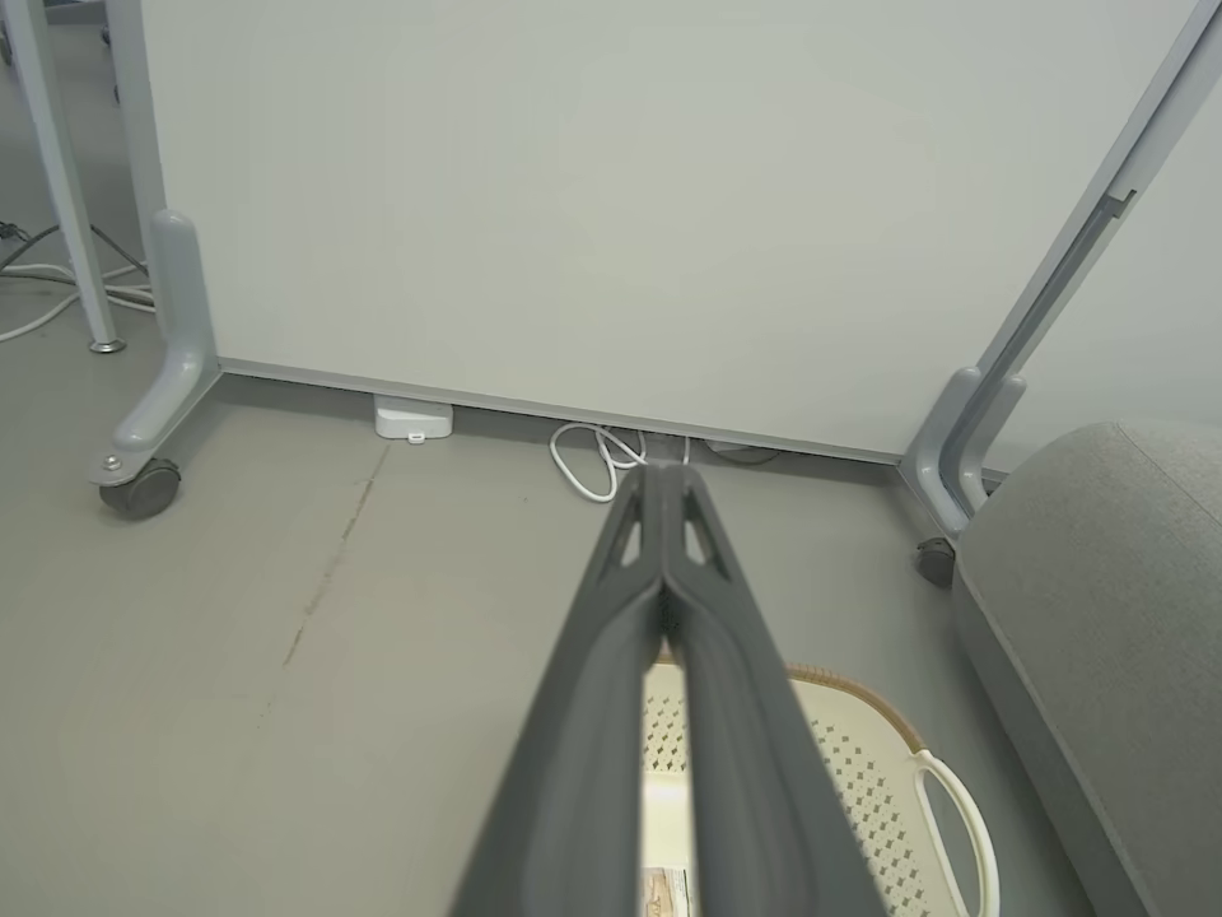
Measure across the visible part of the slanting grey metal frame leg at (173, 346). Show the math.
True size: about 28.6 cm
Edges: (133, 518), (198, 246)
Size in pixels = sqrt((198 - 133)^2 + (518 - 246)^2) = 280 px
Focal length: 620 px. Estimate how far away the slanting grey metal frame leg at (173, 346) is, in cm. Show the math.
Distance from the camera = focal length * true size / size in pixels = 620 * 28.6 / 280 = 63.3 cm
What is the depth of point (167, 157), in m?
0.576
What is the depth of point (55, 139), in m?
0.643
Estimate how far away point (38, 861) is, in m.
0.377
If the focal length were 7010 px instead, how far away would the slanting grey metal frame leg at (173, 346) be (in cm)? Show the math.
Distance from the camera = focal length * true size / size in pixels = 7010 * 28.6 / 280 = 716.0 cm
